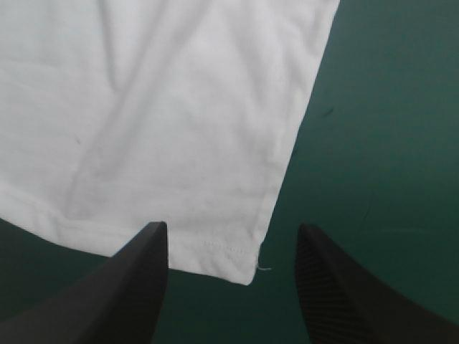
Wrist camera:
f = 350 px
Are my fingertips within 0.2 meters of the T-shirt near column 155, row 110?
1. No
2. Yes
2.
